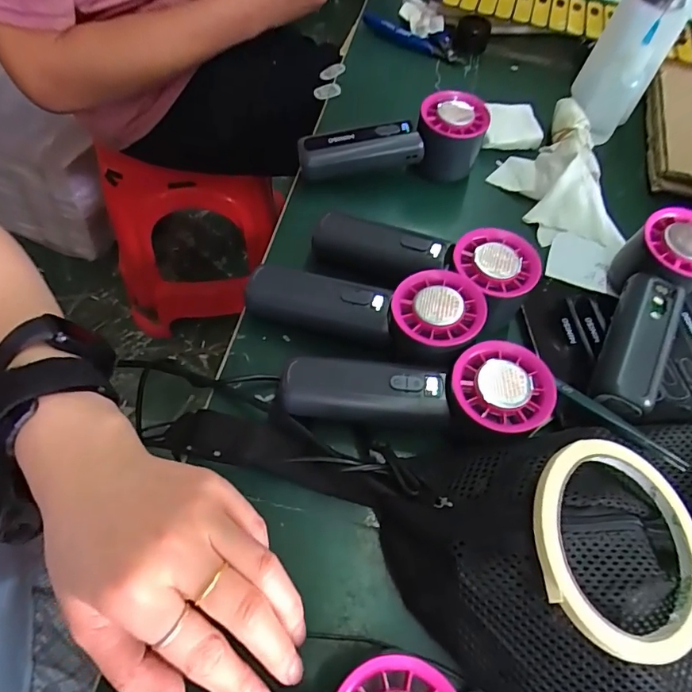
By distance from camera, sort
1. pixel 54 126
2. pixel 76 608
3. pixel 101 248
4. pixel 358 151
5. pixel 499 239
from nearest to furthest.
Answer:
pixel 76 608 < pixel 499 239 < pixel 358 151 < pixel 54 126 < pixel 101 248

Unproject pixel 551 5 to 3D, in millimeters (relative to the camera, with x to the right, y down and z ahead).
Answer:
(242, -401, 565)

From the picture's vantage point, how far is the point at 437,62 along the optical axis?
0.528 meters

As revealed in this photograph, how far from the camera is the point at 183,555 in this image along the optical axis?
0.194 metres

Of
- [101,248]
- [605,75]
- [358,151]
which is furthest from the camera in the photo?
[101,248]

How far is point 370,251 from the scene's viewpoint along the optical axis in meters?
0.349

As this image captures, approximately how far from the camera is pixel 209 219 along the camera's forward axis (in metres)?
1.241

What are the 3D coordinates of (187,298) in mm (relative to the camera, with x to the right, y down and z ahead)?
(-343, -102, 1035)

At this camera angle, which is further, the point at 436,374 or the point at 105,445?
the point at 436,374

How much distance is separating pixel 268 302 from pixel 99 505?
0.162 m

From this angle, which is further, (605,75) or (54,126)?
(54,126)

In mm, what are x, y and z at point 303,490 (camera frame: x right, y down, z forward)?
(-26, 87, 290)

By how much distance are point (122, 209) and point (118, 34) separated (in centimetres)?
33.1

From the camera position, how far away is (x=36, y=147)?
0.877 m

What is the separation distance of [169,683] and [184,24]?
0.620 meters

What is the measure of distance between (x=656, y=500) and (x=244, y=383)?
241 mm

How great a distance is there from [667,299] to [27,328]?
1.305 ft

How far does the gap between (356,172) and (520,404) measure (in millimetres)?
250

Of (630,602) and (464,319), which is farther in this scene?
(464,319)

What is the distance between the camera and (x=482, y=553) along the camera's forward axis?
0.232 metres

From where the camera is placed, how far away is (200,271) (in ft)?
4.157

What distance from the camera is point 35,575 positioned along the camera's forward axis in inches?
12.18

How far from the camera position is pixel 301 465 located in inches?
10.91
